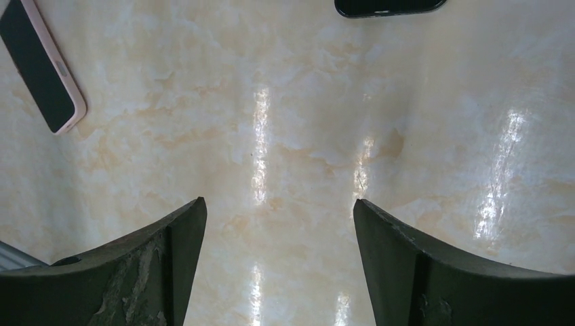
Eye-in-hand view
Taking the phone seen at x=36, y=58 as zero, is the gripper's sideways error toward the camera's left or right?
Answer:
Right
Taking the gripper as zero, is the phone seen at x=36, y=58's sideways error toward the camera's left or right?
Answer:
Left
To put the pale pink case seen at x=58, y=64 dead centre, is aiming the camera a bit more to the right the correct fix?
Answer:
No
